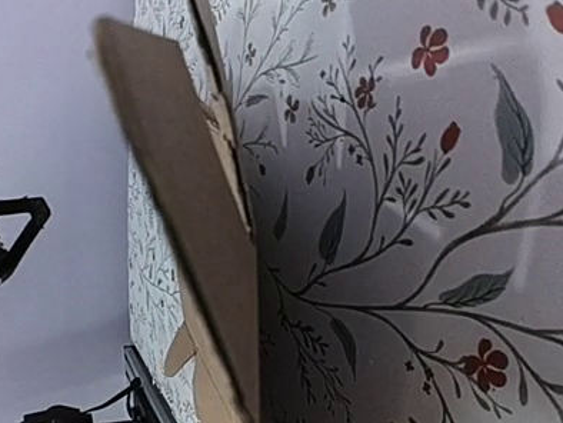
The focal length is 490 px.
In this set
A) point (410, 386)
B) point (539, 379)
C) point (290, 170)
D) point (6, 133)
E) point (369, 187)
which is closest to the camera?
point (539, 379)

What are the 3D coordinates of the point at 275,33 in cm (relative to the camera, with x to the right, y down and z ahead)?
(-0.2, -9.1, 24.0)

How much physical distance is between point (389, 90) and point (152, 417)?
0.48 meters

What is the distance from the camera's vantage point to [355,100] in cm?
18.1

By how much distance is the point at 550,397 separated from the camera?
104 mm

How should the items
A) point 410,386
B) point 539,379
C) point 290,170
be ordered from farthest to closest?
point 290,170, point 410,386, point 539,379

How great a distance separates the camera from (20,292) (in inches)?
24.60

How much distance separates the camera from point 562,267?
0.343 feet

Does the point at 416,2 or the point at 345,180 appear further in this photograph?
the point at 345,180

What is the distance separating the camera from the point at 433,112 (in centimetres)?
14.5

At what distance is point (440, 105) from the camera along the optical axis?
5.58 inches

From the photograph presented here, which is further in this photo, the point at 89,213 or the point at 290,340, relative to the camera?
the point at 89,213

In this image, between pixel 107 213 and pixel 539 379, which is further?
pixel 107 213

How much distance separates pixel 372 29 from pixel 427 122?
0.05 metres

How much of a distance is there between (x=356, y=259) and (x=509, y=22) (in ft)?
0.33

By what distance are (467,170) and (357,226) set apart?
5.7 cm

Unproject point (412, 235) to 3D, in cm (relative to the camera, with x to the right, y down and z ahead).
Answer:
(4.3, 0.7, 15.5)

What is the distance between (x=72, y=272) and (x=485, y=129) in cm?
64.9

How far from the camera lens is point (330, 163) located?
7.81 inches

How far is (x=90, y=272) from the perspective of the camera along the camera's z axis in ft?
2.19

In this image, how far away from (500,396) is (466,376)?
14mm

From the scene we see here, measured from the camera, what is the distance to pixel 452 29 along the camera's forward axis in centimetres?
13.5

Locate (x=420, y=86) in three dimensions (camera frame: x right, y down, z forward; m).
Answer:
(0.045, -0.040, 0.149)
